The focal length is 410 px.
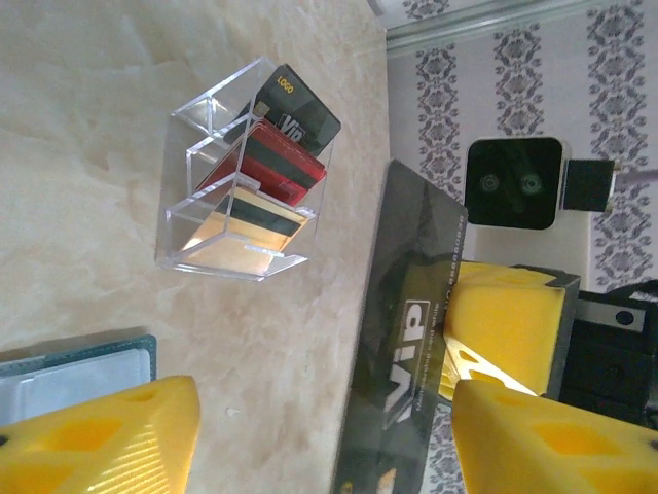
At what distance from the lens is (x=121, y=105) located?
0.695 feet

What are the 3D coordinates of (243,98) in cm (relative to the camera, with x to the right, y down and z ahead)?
(-4.5, -8.6, 22.9)

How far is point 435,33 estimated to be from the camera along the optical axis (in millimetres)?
702

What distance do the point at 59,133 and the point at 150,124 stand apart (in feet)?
0.181

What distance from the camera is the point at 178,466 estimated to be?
8.2 centimetres

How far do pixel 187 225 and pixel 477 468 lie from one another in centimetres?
20.2

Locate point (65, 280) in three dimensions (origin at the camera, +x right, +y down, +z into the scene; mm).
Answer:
(-117, 14, 182)

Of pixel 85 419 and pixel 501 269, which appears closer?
pixel 85 419

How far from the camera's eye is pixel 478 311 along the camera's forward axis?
114mm

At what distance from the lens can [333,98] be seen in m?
0.472

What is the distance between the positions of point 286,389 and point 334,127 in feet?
0.733

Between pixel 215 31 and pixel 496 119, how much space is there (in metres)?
0.549

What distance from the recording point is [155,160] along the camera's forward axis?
0.761ft

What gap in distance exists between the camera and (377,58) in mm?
643

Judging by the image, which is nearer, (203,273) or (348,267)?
(203,273)

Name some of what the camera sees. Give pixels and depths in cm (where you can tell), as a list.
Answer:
- clear stand (181, 207)
- black card (406, 351): 9.6 cm

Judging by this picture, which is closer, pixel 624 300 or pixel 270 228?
pixel 624 300

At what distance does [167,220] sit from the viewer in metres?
0.235
